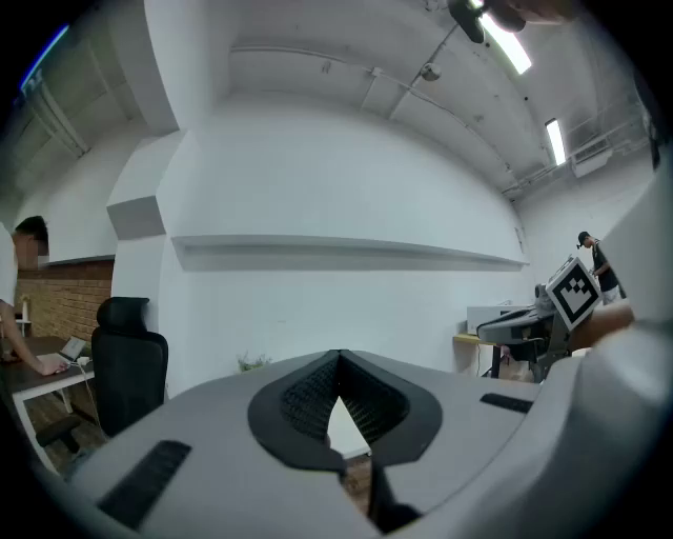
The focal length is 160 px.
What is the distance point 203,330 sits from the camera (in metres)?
0.664

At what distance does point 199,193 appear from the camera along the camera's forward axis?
64.6 centimetres

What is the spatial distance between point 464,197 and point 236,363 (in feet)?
8.342

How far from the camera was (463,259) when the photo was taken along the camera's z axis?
1488 mm

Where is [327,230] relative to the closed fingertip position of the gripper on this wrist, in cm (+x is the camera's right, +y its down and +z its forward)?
(-6.2, -26.4, 72.4)

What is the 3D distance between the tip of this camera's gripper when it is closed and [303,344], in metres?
0.823

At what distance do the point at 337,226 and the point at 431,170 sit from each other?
4.396ft

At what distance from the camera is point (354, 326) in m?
0.938

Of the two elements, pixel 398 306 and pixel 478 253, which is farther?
pixel 478 253

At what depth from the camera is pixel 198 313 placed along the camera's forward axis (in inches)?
26.47

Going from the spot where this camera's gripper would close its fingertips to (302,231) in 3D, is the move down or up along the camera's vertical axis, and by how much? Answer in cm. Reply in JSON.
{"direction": "up", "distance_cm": 24.9}

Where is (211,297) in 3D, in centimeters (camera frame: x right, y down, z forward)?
(-67.7, 15.2, 71.7)

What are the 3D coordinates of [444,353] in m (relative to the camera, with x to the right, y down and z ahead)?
(0.939, 0.742, 1.146)

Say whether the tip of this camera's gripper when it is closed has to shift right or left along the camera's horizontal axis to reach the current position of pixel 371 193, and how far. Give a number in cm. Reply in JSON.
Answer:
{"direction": "right", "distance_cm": 22.0}

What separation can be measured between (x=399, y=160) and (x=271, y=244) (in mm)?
1265

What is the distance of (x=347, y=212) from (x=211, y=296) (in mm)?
897

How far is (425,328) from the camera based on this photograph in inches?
44.03

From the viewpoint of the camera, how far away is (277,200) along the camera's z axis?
2.548 feet

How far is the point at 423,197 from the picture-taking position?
116.9 cm

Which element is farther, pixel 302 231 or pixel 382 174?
pixel 382 174

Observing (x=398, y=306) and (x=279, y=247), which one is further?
(x=398, y=306)

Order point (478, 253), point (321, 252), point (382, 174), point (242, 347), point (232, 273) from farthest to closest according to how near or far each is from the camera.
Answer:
point (478, 253) → point (382, 174) → point (321, 252) → point (232, 273) → point (242, 347)

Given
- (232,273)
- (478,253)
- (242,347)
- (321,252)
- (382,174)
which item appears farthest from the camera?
(478,253)

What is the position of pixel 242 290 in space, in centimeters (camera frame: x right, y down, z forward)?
(-51.6, 11.3, 78.0)

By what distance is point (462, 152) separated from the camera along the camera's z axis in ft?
5.343

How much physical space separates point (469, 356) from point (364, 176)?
2.014 m

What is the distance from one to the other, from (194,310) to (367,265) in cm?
107.8
